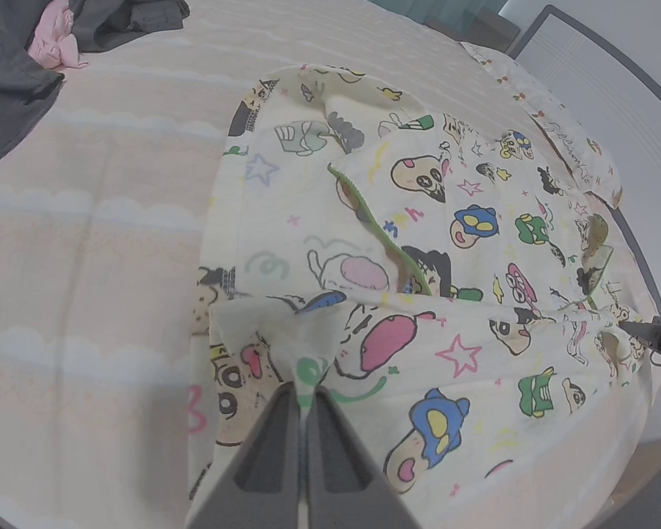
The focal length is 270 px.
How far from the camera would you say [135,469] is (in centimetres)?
7.3

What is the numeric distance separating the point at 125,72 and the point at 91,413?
25.5 centimetres

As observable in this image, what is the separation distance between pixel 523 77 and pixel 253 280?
42.79 inches

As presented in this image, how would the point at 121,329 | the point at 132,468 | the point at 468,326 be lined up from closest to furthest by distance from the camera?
1. the point at 132,468
2. the point at 121,329
3. the point at 468,326

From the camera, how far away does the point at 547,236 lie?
25.8cm

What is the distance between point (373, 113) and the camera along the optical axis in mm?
202

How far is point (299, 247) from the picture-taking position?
14.3 cm

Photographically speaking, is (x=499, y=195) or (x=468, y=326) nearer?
(x=468, y=326)

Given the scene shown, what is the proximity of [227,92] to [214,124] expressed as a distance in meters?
0.048

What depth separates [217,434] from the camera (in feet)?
0.296

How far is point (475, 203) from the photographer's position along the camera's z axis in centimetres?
23.2

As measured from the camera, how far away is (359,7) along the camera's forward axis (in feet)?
2.005

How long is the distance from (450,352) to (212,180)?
157 mm

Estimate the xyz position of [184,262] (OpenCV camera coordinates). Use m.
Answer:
(-0.070, -0.001, 0.119)

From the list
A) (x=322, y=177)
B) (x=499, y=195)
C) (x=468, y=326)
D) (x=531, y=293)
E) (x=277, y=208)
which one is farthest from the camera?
(x=499, y=195)

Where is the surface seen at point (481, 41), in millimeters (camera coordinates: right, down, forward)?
(854, -1167, 1084)

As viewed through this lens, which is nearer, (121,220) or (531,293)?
(121,220)

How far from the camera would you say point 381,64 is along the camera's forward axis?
1.158 ft

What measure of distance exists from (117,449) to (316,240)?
0.446ft

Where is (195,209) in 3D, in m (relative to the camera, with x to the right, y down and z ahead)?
(-0.072, -0.029, 0.133)

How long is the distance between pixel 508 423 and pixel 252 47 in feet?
1.307

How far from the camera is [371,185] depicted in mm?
170
